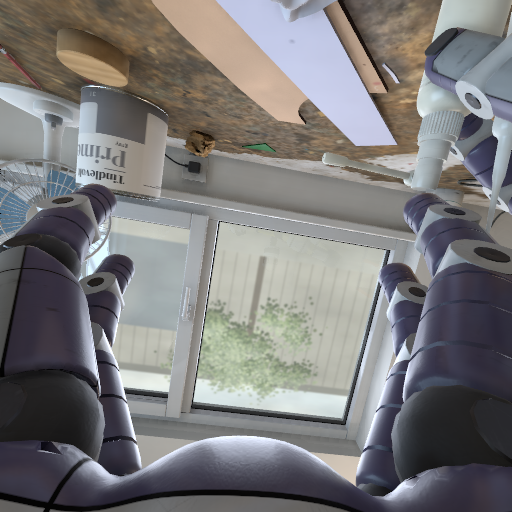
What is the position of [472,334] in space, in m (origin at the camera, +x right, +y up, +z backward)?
(0.056, -0.020, -0.065)

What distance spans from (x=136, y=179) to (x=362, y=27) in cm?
42.2

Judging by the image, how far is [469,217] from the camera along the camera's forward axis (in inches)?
5.44

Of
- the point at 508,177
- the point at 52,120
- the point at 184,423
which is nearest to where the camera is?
the point at 508,177

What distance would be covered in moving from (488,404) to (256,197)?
899mm

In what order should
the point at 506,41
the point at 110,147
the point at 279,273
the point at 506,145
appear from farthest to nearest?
1. the point at 279,273
2. the point at 110,147
3. the point at 506,145
4. the point at 506,41

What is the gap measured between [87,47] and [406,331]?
43.7cm

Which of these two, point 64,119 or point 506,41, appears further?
point 64,119

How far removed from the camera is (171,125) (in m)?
0.608

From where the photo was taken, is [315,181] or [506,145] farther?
[315,181]

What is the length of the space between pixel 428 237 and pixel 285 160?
68.2 centimetres

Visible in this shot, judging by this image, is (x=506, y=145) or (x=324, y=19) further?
(x=324, y=19)

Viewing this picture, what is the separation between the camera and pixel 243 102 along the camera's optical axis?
1.356 ft

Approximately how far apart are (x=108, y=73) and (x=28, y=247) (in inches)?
14.13

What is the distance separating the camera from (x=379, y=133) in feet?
1.411

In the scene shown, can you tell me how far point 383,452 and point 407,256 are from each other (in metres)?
1.127

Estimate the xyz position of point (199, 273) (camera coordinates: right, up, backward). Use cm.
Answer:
(-22.6, -7.0, -101.4)

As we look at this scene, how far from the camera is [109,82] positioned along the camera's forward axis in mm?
366

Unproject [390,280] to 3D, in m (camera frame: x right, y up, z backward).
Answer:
(0.104, -0.019, -0.197)

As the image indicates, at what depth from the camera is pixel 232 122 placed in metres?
0.515

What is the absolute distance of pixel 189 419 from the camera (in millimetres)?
1144

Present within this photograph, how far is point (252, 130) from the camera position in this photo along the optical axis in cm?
54.2

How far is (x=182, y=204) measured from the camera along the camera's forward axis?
3.238 ft
